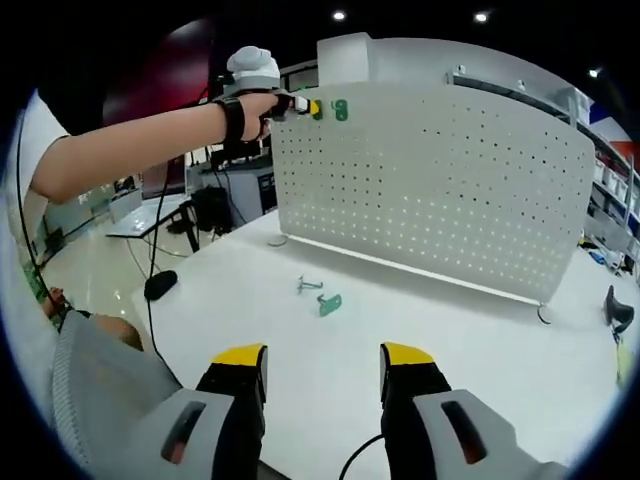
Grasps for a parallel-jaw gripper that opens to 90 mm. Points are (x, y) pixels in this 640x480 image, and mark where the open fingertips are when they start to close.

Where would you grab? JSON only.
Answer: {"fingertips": [[319, 300], [339, 319]]}

